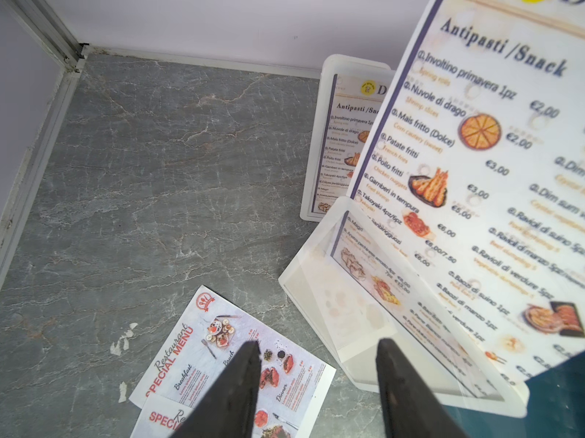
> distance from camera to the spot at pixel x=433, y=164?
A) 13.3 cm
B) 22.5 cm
A) 13.3 cm
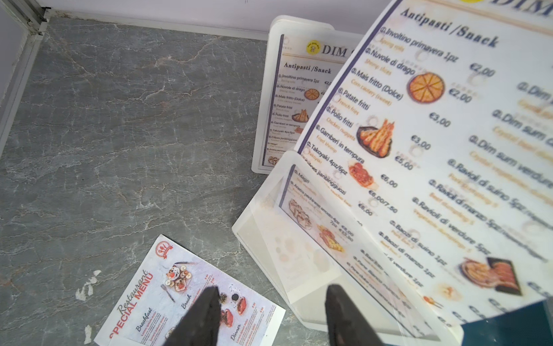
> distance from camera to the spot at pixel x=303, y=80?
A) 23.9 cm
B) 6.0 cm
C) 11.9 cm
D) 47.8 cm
A) 23.9 cm
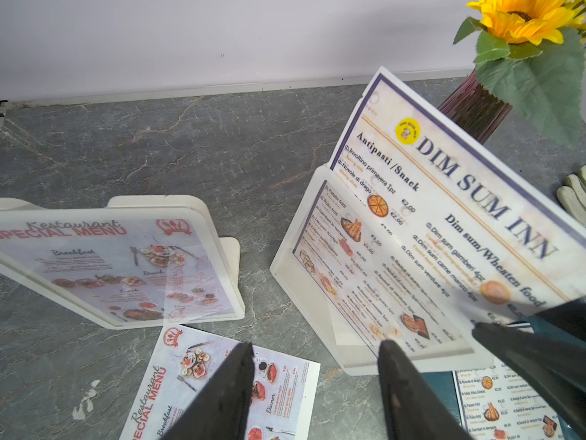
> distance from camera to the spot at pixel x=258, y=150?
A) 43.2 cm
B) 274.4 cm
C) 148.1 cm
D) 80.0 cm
A) 43.2 cm
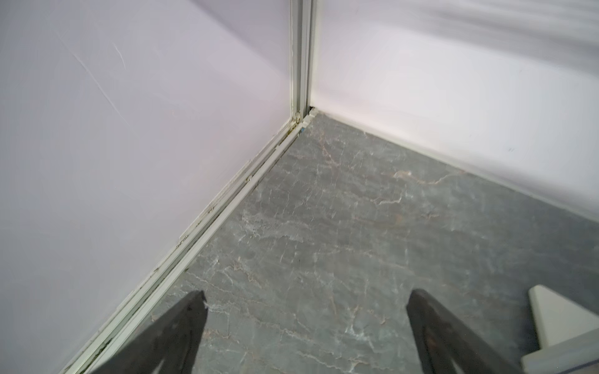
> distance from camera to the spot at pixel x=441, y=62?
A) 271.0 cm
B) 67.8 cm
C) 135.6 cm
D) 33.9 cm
D) 33.9 cm
